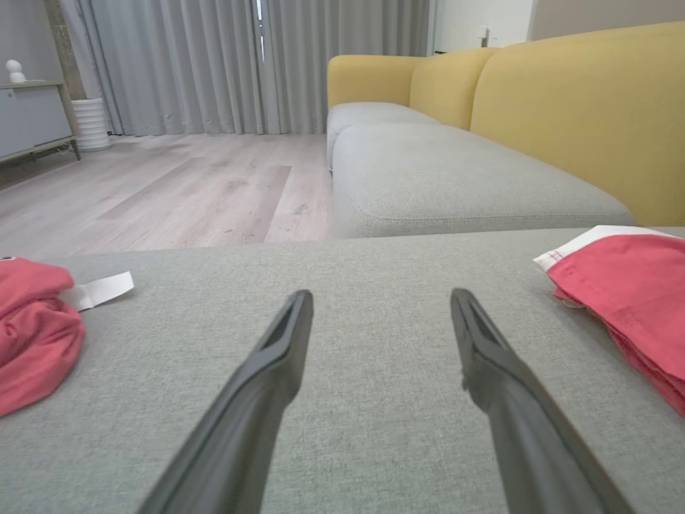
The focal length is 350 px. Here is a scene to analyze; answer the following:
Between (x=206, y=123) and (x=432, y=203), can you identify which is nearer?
(x=432, y=203)

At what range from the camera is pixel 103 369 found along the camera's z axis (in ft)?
0.739

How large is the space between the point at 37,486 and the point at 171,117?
3814 millimetres

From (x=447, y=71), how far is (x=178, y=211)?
4.862 ft

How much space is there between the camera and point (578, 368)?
0.198 m

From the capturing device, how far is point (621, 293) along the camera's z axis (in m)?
0.207

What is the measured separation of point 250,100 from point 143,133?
105.5 cm

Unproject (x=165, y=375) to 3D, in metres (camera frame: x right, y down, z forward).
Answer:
(-0.106, 0.072, 0.217)

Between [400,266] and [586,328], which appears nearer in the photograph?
[586,328]

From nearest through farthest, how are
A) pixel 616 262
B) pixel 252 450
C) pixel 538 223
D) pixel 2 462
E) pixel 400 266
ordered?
pixel 252 450 < pixel 2 462 < pixel 616 262 < pixel 400 266 < pixel 538 223

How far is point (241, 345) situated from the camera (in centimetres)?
23.6

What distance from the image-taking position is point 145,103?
335.1 cm

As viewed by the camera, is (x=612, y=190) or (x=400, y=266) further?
(x=612, y=190)

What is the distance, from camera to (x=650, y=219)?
619 millimetres

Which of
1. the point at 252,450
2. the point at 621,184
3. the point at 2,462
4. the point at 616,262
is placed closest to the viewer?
the point at 252,450

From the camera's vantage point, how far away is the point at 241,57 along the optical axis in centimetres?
323.1

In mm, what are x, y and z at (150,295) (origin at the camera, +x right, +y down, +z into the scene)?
(-158, 32, 304)

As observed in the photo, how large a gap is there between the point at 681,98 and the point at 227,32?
3.450m

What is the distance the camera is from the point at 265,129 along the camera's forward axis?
3503 mm

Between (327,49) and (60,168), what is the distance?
2276 mm

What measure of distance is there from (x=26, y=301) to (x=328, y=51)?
3544mm

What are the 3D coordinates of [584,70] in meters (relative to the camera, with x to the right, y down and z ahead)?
(0.597, -0.464, 0.808)

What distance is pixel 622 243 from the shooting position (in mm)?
234
